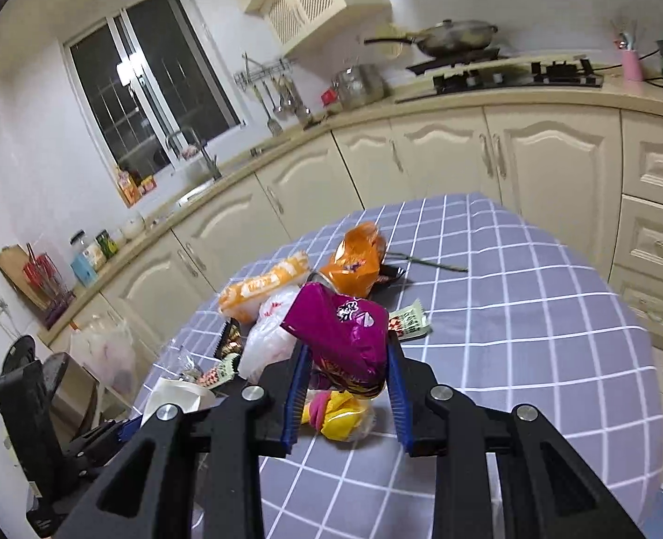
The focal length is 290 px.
From the camera's point of view, which is nearer: pixel (578, 366) or pixel (230, 385)? -> pixel (578, 366)
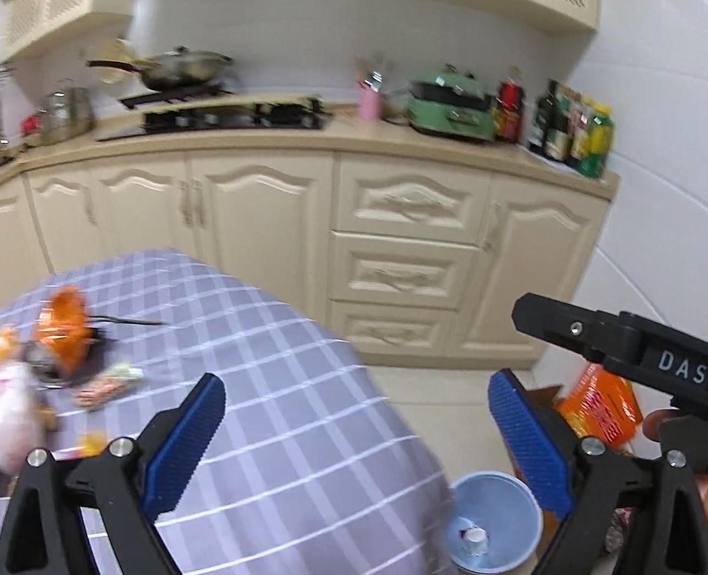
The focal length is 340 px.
From the camera's point of view, which is nearer: pixel (433, 344) or pixel (279, 123)? -> pixel (279, 123)
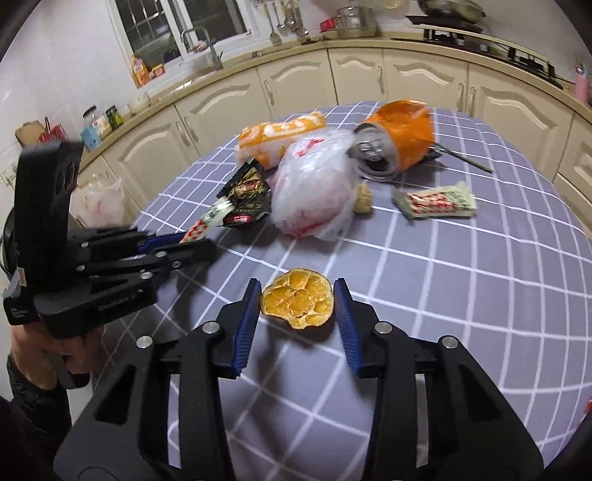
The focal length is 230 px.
From the camera's point of view, which is nearer: pixel (398, 352) or pixel (429, 298)? -> pixel (398, 352)
